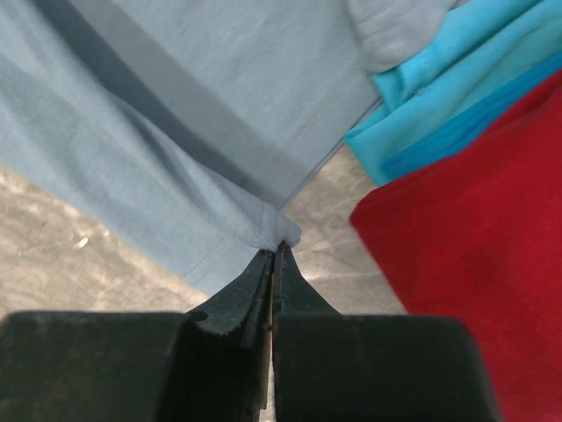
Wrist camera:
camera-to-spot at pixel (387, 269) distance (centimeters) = 13.9
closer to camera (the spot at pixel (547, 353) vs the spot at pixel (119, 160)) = spot at pixel (547, 353)
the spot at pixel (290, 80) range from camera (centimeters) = 15.6
